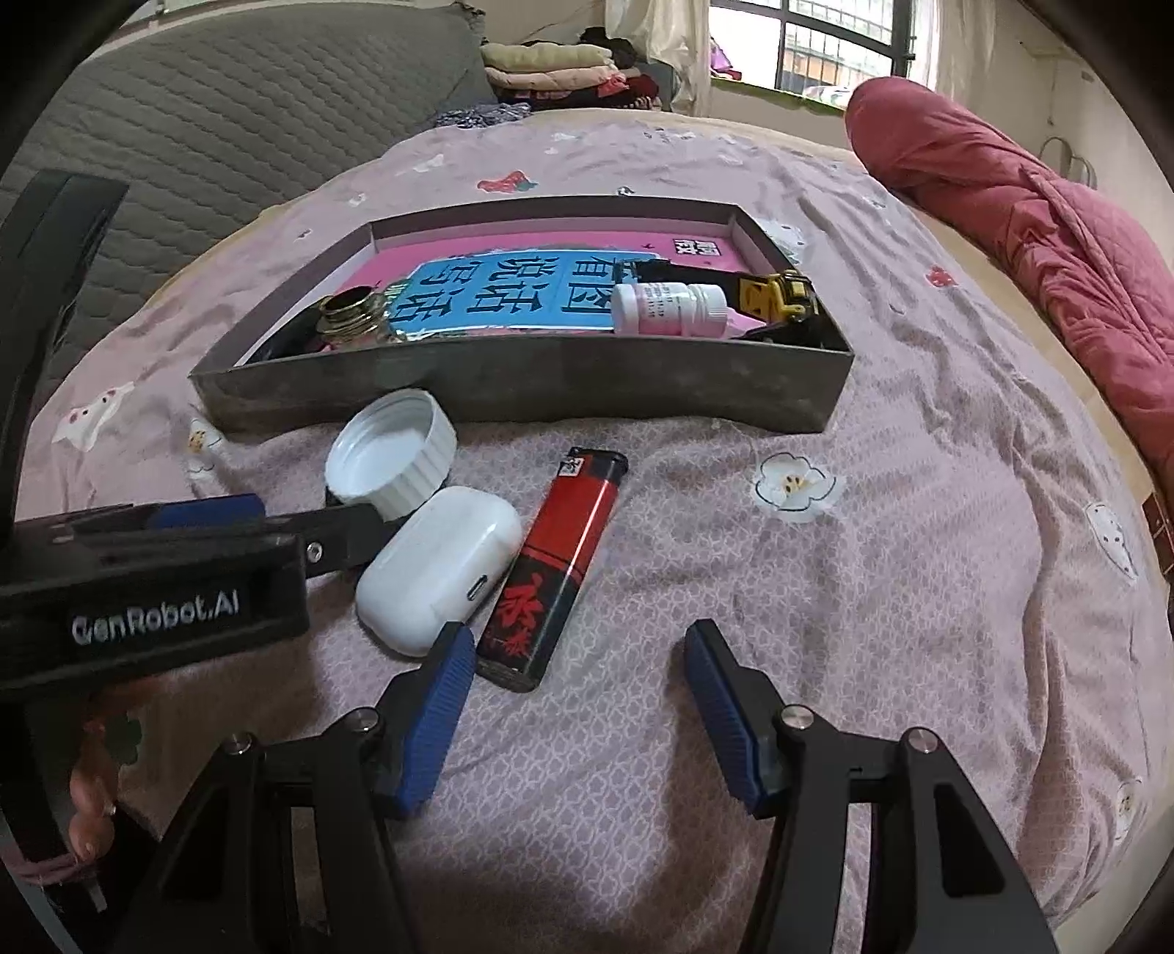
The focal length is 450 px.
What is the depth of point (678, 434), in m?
0.156
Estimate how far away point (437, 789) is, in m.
0.095
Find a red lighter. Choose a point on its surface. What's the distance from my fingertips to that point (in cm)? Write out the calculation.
Where the fingertips would meet: at (586, 637), depth ≈ 12.9 cm
Red lighter: at (532, 610), depth ≈ 12.3 cm
Forward = object depth - fingertip depth = 12.3 - 12.9 = -0.6 cm
Right of the fingertips ≈ -1.5 cm
Down from the fingertips ≈ -0.9 cm
Straight-line distance = √(forward² + right² + down²) = √((-0.6)² + (-1.5)² + (-0.9)²) = 1.8 cm
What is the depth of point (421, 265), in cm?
27.6
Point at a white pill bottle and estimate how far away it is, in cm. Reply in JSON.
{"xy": [679, 310], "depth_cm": 16.8}
